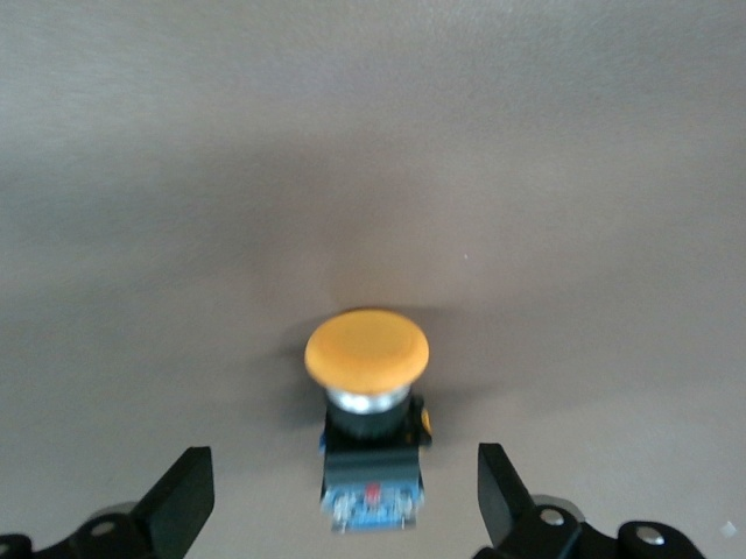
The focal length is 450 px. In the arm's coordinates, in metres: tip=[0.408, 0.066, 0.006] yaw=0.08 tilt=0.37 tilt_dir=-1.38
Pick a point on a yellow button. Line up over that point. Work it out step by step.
Yellow button: pixel (366, 349)
Going straight down, the gripper lands at: (348, 455)
Offset right in the picture ≈ 0.008 m
Offset up in the picture ≈ 0.049 m
Picture right, in the arm's axes = (cos(yaw), sin(yaw)) = (cos(0.08), sin(0.08)) = (0.997, 0.080)
Picture up, in the arm's axes = (-sin(yaw), cos(yaw)) = (-0.080, 0.997)
Move = offset right * picture right + offset up * picture up = 0.008 * (0.997, 0.080) + 0.049 * (-0.080, 0.997) = (0.004, 0.049) m
Target = tip + move = (0.408, 0.066) + (0.004, 0.049) = (0.412, 0.115) m
Length of the move = sqrt(0.004^2 + 0.049^2) = 0.049 m
Lined up to begin with (within 0.02 m)? 0.049 >= 0.02, so no
